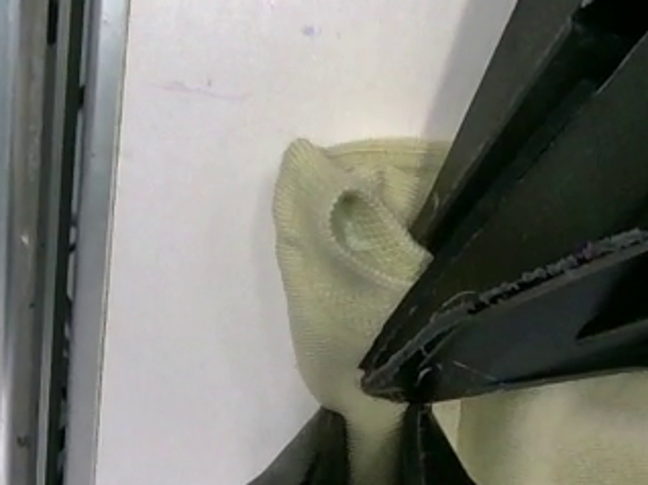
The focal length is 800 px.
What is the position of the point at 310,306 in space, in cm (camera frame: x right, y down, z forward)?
(-0.2, 1.1, 14.1)

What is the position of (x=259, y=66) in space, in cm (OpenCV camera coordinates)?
(-1.1, -3.0, 14.3)

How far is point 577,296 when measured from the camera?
0.106 metres

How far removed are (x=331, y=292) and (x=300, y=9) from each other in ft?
0.157

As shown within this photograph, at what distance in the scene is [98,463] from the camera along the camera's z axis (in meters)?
0.163

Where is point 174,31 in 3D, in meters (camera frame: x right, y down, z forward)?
(-0.025, -0.035, 0.143)

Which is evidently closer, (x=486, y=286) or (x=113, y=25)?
(x=486, y=286)

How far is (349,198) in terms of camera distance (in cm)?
13.5

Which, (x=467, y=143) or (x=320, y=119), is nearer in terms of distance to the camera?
(x=467, y=143)

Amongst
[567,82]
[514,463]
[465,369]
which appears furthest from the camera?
[514,463]

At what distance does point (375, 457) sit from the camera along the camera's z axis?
0.138m

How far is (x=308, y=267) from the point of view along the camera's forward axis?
14.1 cm

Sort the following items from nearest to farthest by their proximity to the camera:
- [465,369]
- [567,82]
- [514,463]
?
1. [567,82]
2. [465,369]
3. [514,463]

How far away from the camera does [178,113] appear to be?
0.146m

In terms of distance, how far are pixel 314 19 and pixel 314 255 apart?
0.131ft

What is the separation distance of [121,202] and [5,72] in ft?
0.093

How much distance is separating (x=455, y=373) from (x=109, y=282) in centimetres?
6.8

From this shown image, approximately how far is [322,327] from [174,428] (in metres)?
0.041

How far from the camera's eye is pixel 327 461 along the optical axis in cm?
11.7

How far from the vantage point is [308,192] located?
139 mm

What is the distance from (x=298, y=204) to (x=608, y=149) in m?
0.067

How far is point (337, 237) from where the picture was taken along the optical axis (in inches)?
5.36
